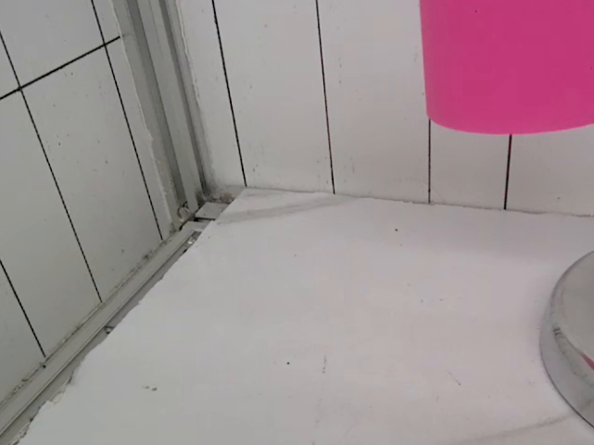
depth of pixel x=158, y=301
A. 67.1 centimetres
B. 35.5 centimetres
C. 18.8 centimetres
B
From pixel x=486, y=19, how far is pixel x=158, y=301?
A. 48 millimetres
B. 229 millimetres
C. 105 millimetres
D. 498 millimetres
B
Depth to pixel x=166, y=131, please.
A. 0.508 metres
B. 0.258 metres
A
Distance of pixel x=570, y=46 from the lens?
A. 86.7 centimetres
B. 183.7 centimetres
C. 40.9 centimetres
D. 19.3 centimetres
D
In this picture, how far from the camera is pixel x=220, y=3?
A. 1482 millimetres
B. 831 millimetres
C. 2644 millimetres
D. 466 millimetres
D
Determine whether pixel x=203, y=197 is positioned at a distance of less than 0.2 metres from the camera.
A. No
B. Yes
A
